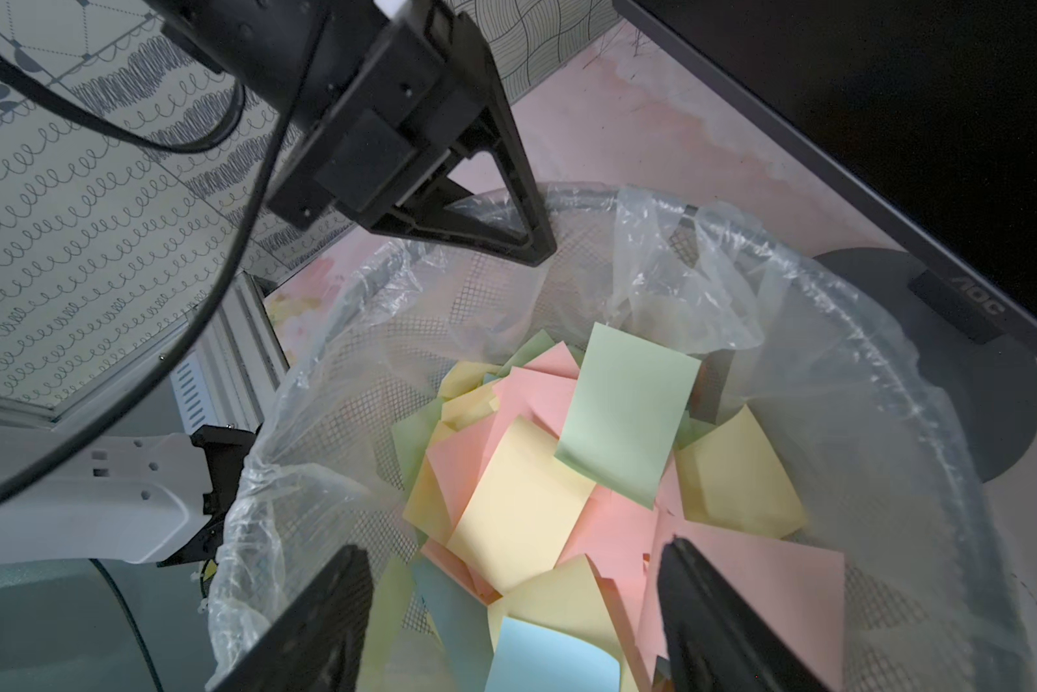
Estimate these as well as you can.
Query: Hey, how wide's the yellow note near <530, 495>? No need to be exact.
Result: 56 mm
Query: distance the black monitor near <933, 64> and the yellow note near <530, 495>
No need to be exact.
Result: 269 mm
